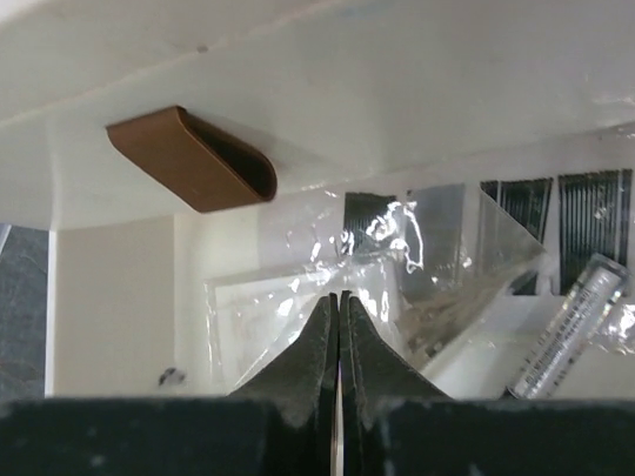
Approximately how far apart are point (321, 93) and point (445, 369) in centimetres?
13.1

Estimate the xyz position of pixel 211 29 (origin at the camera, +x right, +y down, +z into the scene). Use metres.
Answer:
(-0.015, -0.031, 0.076)

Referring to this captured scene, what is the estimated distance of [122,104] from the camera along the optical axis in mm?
97

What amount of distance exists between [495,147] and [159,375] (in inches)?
7.70

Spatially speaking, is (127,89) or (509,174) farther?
(509,174)

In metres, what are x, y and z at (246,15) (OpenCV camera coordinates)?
(-0.010, -0.031, 0.073)

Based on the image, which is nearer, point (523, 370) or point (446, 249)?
point (523, 370)

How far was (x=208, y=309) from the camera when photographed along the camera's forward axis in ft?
0.828

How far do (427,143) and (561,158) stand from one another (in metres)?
0.084

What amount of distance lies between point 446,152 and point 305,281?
109 mm

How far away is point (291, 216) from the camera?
234 millimetres

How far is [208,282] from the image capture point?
25.2 cm

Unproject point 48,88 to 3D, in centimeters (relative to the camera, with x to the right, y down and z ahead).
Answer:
(-4.6, -2.6, 9.1)

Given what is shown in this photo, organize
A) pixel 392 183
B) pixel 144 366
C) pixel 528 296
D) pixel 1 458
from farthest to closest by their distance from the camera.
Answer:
pixel 144 366 → pixel 392 183 → pixel 528 296 → pixel 1 458

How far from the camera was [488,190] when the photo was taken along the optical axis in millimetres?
192

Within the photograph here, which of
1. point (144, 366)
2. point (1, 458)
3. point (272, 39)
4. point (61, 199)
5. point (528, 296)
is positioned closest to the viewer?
point (1, 458)

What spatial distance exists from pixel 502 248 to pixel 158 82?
0.141 metres

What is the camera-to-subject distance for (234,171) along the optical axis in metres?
0.114

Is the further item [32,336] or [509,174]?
[32,336]

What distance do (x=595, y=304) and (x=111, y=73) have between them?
15.8 cm

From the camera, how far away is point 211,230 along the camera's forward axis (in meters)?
0.257

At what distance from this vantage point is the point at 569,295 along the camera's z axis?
0.559ft

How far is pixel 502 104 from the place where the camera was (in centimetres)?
10.4
